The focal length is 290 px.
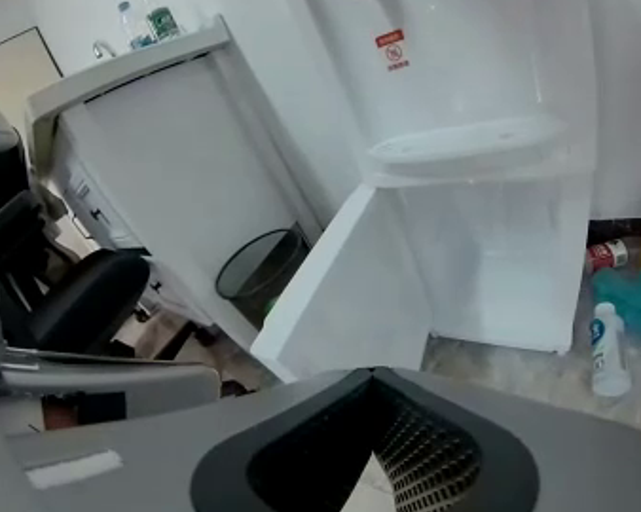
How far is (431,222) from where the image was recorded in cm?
41.7

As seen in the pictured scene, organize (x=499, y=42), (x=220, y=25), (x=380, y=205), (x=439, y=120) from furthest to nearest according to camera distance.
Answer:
(x=220, y=25), (x=380, y=205), (x=439, y=120), (x=499, y=42)

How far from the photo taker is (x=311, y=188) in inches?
33.82

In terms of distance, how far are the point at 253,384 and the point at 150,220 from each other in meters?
0.476

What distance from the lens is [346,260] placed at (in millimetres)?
322

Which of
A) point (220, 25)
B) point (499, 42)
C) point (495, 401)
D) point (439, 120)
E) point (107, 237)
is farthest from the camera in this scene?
point (107, 237)

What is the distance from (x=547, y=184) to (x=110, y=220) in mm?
828

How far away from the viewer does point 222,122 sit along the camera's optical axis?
0.699m

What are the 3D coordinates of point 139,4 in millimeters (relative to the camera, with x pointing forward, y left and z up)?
(517, 483, 595)

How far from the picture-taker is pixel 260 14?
20.65 inches

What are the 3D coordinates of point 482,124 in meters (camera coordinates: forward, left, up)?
(0.262, -0.176, 0.145)

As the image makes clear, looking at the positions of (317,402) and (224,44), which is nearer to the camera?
(317,402)

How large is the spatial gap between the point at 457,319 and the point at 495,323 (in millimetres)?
76

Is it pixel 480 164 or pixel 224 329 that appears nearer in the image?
pixel 480 164

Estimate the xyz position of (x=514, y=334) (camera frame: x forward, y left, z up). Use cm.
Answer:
(45.3, -35.3, -15.6)

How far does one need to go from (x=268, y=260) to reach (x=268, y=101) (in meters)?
0.443

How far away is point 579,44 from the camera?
0.138m

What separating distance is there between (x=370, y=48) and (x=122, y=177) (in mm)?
527

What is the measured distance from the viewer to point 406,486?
0.087 m

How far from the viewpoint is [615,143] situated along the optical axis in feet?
1.082

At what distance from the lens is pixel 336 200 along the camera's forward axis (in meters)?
0.840

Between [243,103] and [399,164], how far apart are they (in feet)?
1.913

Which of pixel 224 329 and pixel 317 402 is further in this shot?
pixel 224 329
